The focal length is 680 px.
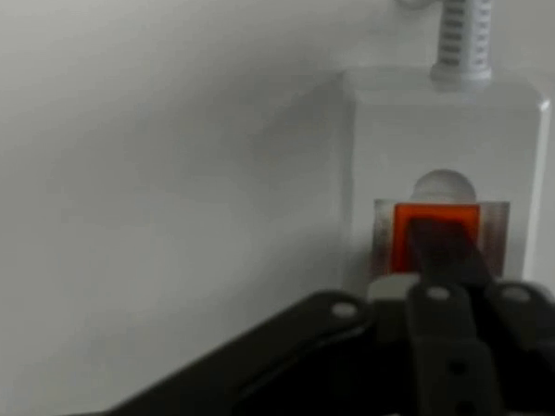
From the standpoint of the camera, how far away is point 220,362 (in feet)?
0.348

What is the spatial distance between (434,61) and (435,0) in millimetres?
25

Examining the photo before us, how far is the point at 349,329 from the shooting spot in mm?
115

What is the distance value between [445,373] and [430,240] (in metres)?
0.060

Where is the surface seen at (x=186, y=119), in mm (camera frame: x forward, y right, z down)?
(205, -27, -27)

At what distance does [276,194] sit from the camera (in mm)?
210

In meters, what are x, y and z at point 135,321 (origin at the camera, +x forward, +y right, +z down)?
(0.231, -0.047, 0.038)

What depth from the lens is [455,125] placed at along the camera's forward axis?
6.21 inches

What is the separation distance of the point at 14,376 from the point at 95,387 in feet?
0.093

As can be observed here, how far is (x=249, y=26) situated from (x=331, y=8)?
0.078 feet

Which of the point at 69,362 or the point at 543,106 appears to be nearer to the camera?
the point at 543,106

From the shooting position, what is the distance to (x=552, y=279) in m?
0.212

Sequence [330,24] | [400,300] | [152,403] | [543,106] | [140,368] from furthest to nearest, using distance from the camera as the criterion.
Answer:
[140,368] → [330,24] → [543,106] → [400,300] → [152,403]

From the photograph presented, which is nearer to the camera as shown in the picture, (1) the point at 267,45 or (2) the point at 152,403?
(2) the point at 152,403

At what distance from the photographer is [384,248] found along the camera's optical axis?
0.171m

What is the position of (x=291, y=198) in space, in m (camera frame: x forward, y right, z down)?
(0.210, 0.005, -0.003)

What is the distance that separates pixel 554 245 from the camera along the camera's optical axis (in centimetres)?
20.7

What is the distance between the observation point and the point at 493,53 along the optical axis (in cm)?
18.9

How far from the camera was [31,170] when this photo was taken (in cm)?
21.5

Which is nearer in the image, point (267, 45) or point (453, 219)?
point (453, 219)

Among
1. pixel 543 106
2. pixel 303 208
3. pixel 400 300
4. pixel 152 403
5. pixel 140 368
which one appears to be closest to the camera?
pixel 152 403

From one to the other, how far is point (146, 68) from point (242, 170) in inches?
1.61

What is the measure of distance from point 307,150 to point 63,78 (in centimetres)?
7.5
